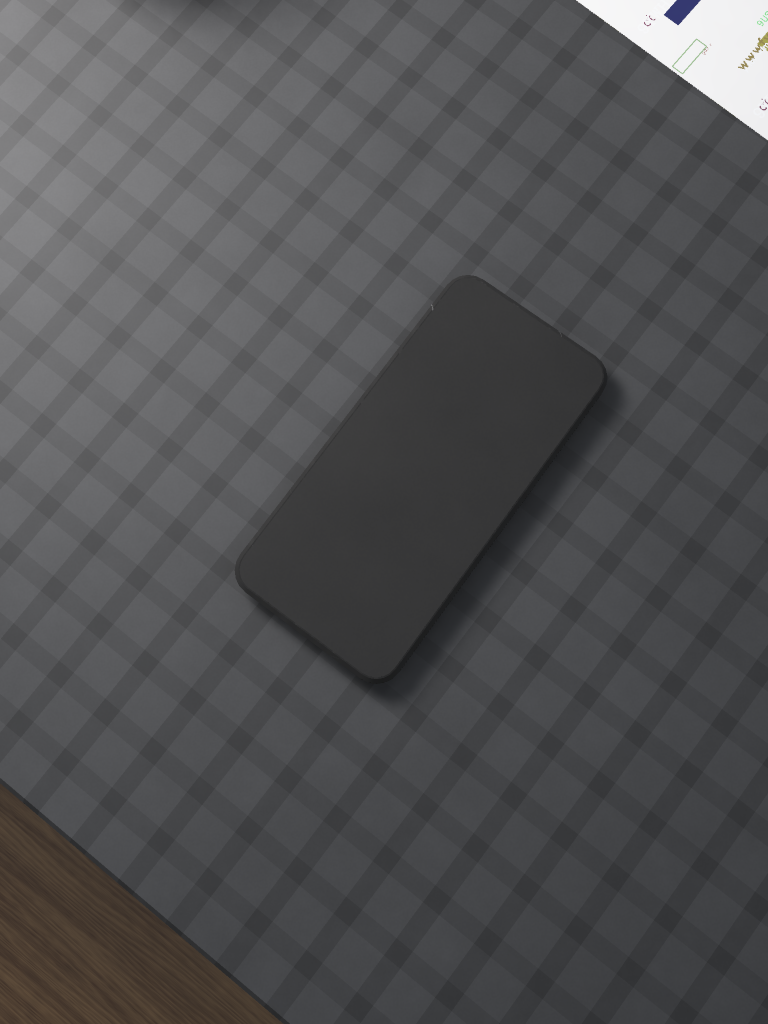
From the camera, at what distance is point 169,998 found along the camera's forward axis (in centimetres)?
103.4

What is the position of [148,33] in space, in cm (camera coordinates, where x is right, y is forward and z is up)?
(-9.4, 42.0, 19.1)

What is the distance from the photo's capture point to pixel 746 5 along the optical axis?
1.372 feet

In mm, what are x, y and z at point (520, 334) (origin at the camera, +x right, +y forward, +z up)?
(50, 386, 65)

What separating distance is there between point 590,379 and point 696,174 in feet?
0.317

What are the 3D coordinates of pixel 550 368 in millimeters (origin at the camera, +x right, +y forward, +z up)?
(61, 384, 52)

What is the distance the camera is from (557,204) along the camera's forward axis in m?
0.404

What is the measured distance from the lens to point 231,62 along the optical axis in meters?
0.417

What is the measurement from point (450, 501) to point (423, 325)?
67 millimetres

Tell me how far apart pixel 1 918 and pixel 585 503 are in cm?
90.5

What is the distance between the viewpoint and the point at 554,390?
0.382 m

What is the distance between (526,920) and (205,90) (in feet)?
1.093

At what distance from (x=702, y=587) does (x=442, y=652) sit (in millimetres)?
96

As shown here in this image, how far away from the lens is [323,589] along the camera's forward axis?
370 millimetres

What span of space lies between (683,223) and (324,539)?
0.184 meters

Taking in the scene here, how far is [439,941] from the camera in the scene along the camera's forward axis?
35.6 cm

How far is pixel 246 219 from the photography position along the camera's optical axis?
1.329 ft

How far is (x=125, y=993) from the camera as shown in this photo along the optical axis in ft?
3.396
